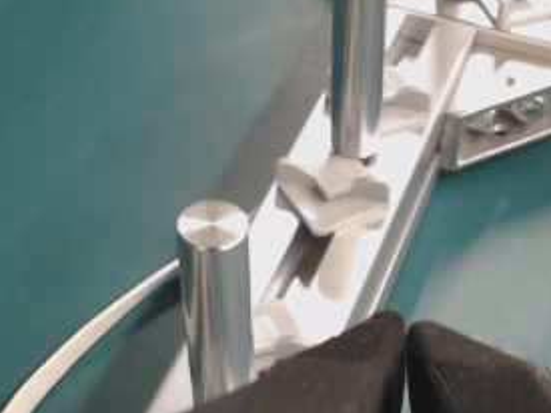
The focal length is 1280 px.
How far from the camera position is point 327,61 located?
38.0cm

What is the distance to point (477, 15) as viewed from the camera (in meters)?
0.353

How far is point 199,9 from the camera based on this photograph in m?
0.398

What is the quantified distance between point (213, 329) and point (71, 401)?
0.226ft

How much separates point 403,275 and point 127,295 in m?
0.067

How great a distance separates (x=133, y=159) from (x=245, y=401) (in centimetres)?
22.9

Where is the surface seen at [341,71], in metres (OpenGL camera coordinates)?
(0.015, 0.031, -0.292)

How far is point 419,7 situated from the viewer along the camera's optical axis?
14.15 inches

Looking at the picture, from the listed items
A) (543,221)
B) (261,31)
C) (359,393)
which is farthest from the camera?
(261,31)

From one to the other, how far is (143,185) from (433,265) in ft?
0.262

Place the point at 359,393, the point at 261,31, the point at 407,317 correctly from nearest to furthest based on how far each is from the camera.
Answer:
the point at 359,393 → the point at 407,317 → the point at 261,31

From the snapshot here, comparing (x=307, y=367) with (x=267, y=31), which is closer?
(x=307, y=367)

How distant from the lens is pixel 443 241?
12.71 inches

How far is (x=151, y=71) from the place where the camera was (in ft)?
1.231

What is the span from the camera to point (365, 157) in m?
0.306

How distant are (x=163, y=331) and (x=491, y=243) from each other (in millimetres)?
87

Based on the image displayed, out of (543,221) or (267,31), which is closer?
(543,221)

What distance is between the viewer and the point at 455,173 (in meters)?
0.341

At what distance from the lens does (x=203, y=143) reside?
1.153 feet

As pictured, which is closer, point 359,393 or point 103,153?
point 359,393

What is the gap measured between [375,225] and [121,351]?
6.6cm

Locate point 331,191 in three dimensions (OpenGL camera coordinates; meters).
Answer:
(0.013, 0.003, -0.288)

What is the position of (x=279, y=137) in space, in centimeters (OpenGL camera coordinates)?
(0.1, 1.9, -35.4)
